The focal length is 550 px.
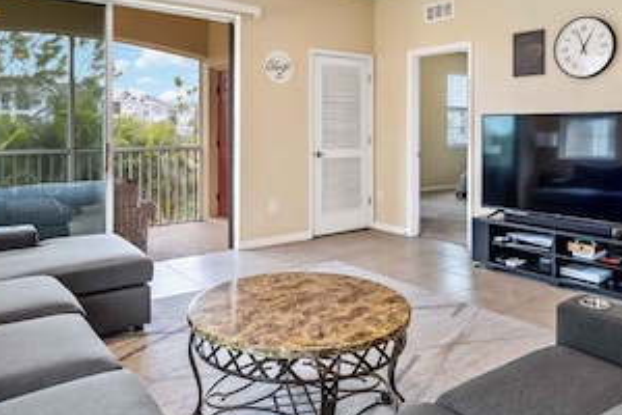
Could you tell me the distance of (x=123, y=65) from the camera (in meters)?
5.22

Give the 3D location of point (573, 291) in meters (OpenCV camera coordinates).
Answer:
(1.90, 0.58, 4.00)

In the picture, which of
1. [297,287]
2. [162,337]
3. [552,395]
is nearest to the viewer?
[552,395]

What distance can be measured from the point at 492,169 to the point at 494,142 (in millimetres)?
230

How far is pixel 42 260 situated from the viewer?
3.07 metres

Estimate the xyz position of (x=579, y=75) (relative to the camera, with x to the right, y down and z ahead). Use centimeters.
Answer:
(215, -106, 413)

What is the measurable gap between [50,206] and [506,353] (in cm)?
345

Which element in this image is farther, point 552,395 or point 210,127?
point 210,127

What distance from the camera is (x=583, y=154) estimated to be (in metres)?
3.92

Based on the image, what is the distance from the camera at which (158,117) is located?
21.1 ft

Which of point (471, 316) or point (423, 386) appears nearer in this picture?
point (423, 386)

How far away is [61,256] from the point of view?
3137 mm

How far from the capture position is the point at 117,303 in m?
3.16

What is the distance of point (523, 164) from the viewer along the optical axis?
169 inches

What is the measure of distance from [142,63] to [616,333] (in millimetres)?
5421

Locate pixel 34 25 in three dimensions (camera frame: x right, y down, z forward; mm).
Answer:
(-2117, -1412, 4132)

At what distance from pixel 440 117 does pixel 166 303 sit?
687 cm

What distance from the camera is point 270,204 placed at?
5.48m

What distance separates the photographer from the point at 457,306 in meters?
3.70

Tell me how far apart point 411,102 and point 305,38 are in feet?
4.30

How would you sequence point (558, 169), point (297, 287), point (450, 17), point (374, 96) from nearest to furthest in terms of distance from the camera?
point (297, 287)
point (558, 169)
point (450, 17)
point (374, 96)

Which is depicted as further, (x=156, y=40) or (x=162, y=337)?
(x=156, y=40)

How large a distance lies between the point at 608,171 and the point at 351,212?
9.44 ft
